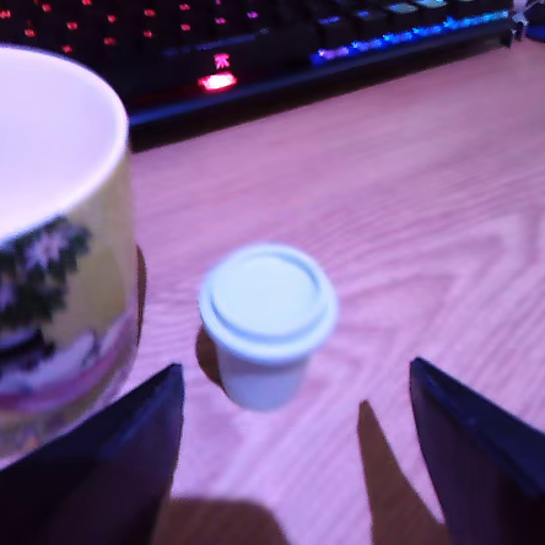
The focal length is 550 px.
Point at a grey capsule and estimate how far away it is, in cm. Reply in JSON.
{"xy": [266, 319], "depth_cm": 13.9}
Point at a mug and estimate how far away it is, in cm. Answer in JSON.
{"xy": [0, 252], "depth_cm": 9.9}
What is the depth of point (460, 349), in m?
0.187
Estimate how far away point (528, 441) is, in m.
0.087
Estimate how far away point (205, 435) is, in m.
0.158
